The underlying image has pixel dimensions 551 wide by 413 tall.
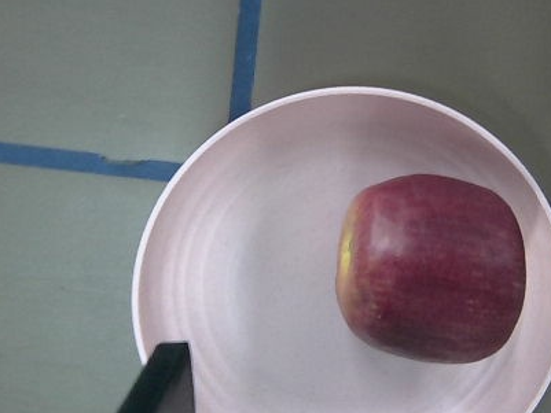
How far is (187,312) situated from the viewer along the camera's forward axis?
312 mm

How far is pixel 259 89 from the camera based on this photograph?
0.985 feet

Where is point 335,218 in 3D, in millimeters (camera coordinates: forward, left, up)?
(302, -29, -6)

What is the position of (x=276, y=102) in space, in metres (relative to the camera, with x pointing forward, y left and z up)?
(0.274, -0.001, 0.044)

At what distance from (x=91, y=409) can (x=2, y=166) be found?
5.12 inches

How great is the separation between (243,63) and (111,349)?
0.515 ft

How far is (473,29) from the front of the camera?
0.936 feet

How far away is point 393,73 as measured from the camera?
0.960ft

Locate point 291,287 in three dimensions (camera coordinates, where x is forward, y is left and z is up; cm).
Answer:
(31.1, -0.8, -3.9)

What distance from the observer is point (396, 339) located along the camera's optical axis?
9.38 inches

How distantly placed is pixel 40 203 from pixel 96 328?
0.222 feet

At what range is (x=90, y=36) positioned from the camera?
11.93 inches

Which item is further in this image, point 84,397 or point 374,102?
point 84,397

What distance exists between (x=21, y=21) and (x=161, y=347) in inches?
8.64

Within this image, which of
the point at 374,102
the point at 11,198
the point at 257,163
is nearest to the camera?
the point at 374,102

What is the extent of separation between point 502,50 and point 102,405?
0.264 meters

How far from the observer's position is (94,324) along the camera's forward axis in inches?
13.03

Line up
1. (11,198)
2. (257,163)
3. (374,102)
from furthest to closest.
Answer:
(11,198)
(257,163)
(374,102)

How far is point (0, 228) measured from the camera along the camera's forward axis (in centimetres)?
32.5

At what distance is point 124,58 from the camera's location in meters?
0.304

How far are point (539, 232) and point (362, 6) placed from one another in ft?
0.424

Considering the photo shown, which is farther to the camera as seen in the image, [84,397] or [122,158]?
[84,397]

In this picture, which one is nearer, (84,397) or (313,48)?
(313,48)
